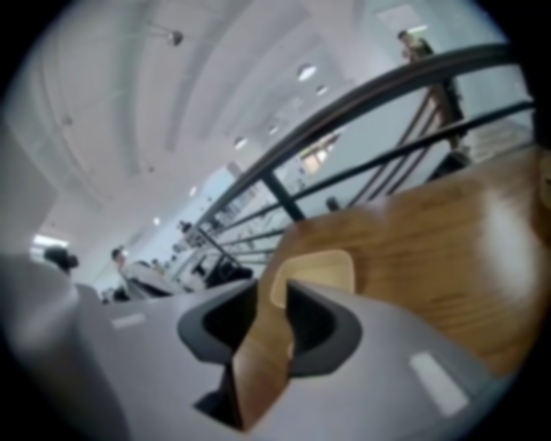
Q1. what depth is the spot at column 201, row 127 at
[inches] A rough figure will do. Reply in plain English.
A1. As far as I can tell, the spot at column 201, row 127 is 134 in from the camera.

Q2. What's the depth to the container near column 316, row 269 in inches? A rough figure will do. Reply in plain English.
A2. The container near column 316, row 269 has a depth from the camera of 11 in.

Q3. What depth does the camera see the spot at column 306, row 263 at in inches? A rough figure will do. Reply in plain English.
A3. From the lens, the spot at column 306, row 263 is about 11 in away.

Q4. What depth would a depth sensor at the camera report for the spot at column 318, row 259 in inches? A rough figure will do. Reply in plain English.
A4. Along the camera's viewing axis, the spot at column 318, row 259 is 11 in out.

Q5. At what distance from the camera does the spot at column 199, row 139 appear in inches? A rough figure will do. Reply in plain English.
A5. As far as I can tell, the spot at column 199, row 139 is 152 in from the camera.

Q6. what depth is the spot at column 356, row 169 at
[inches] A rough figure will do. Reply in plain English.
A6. In camera coordinates, the spot at column 356, row 169 has a depth of 16 in.

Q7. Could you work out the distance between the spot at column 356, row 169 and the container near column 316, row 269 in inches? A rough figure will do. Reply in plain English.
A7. A straight line from the spot at column 356, row 169 to the container near column 316, row 269 would be 15 in long.

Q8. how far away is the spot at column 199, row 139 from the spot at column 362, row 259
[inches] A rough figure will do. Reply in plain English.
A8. Taking depth into account, the spot at column 362, row 259 and the spot at column 199, row 139 are 216 in apart.

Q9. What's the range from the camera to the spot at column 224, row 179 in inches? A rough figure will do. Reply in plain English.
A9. The distance between the lens and the spot at column 224, row 179 is 206 in.

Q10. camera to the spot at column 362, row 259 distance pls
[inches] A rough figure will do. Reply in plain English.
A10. The spot at column 362, row 259 appears at a camera distance of 9 in.

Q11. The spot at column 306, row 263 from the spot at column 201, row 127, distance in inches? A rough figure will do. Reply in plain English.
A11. The spot at column 201, row 127 lies at a distance from the spot at column 306, row 263 of about 198 in.

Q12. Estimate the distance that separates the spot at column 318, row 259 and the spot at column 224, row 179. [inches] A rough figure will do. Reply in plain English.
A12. The estimated distance from the spot at column 224, row 179 to the spot at column 318, row 259 is 225 in.

